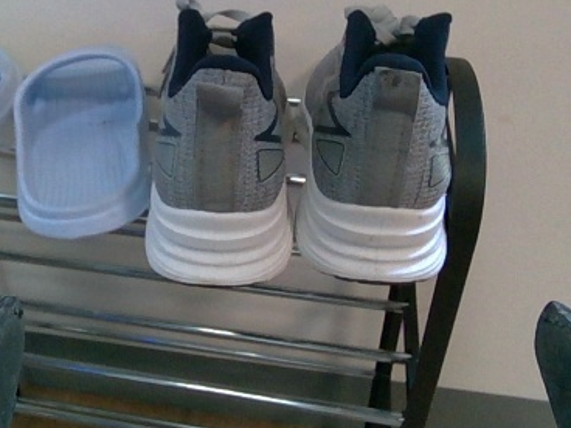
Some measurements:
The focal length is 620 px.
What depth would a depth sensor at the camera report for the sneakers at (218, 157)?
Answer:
329 mm
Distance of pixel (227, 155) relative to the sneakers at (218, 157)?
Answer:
5 mm
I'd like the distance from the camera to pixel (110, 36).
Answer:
555 mm
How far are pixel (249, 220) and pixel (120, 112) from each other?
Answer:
188 mm
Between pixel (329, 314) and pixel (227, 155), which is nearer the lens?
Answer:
pixel (227, 155)
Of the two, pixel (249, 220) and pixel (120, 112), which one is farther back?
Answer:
pixel (120, 112)
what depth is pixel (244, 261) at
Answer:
357 mm
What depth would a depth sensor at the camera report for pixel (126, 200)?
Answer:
397 mm
